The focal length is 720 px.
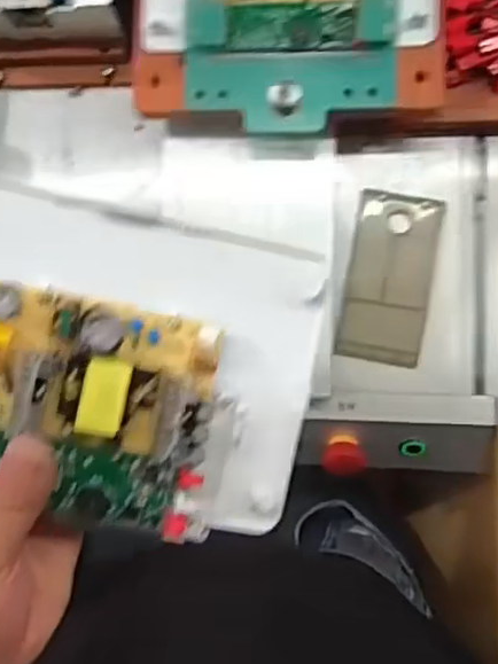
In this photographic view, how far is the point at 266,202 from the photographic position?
50.4 cm

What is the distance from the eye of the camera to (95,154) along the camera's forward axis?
0.528 meters

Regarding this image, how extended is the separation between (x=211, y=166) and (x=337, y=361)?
0.543ft

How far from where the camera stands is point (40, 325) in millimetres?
291

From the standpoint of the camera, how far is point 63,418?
0.294 meters

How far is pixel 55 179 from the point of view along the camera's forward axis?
52.8cm

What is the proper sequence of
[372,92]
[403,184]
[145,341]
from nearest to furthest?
1. [145,341]
2. [372,92]
3. [403,184]

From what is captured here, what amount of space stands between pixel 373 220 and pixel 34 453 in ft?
1.059

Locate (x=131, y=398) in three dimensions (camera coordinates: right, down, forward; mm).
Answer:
(-48, 26, 289)

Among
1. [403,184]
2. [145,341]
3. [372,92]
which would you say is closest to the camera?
[145,341]

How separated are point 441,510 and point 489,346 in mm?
211

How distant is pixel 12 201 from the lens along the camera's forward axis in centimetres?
29.1

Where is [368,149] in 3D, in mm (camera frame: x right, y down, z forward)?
(86, -134, 522)

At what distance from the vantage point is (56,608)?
0.342 m

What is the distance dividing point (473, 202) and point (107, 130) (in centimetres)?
27.1

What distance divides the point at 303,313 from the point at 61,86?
1.031ft

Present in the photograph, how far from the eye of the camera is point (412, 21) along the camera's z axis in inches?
17.77

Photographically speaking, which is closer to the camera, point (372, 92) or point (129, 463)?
point (129, 463)

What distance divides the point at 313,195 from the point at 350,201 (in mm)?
32

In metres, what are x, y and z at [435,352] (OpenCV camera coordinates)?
(0.129, 0.012, 0.520)

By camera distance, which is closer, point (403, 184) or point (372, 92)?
point (372, 92)

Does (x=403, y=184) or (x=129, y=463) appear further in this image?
(x=403, y=184)

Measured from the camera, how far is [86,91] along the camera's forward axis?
20.70 inches
